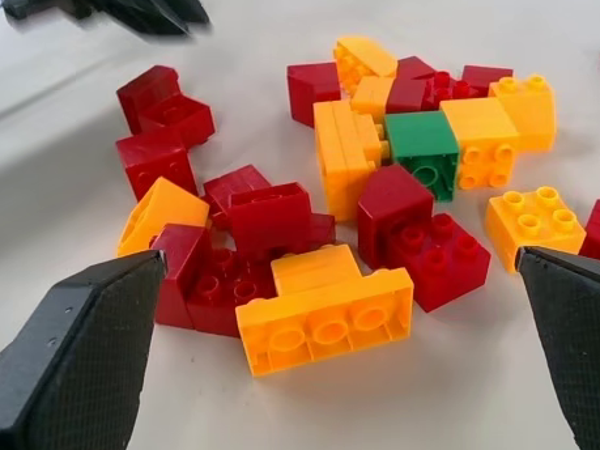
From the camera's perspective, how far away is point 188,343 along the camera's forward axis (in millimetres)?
203

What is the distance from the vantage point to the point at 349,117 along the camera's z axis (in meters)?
0.262

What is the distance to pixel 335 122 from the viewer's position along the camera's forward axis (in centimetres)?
26.0

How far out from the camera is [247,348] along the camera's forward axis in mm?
178

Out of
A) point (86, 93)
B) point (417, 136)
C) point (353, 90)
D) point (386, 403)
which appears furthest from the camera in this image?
point (86, 93)

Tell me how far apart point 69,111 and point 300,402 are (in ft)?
0.928

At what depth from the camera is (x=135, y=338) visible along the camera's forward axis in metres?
0.086

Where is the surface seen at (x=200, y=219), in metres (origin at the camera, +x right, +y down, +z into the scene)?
(-0.045, -0.003, 0.238)

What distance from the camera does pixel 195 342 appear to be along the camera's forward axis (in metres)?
0.203

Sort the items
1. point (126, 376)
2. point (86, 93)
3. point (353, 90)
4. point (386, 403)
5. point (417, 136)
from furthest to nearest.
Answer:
1. point (86, 93)
2. point (353, 90)
3. point (417, 136)
4. point (386, 403)
5. point (126, 376)

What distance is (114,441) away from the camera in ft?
0.248

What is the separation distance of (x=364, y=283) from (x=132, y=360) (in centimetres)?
10.7

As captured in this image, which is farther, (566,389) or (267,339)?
(267,339)

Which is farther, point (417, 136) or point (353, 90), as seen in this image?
point (353, 90)

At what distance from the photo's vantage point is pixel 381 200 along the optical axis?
0.211 metres

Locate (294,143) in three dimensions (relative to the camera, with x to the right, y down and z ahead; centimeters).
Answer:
(-0.3, -4.8, 30.6)

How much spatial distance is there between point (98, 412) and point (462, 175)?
0.212 m

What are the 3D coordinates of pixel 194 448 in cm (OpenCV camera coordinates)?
(-3.5, 7.4, 17.0)

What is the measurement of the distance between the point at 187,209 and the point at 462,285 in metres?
0.124

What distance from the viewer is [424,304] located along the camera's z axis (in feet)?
0.655

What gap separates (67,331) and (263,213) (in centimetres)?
12.6

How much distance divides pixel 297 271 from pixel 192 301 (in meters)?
0.042

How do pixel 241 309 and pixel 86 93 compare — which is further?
pixel 86 93
